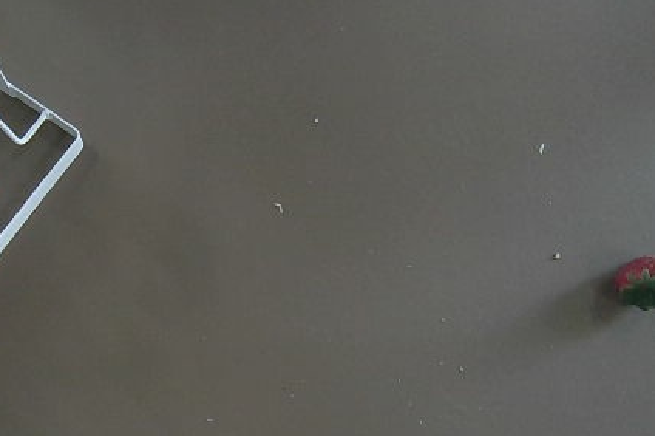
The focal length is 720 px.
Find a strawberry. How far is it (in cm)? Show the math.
Location: (644, 282)
Edge pixels: (644, 257), (644, 309)
Span in pixels = 309 - 257 = 52 px
Actual span ≈ 3.2 cm
Distance = focal length · actual span / span in pixels = 720 · 3.2 / 52 = 44.3 cm
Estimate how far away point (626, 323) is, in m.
0.446
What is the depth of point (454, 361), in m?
0.437
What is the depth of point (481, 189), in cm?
45.6
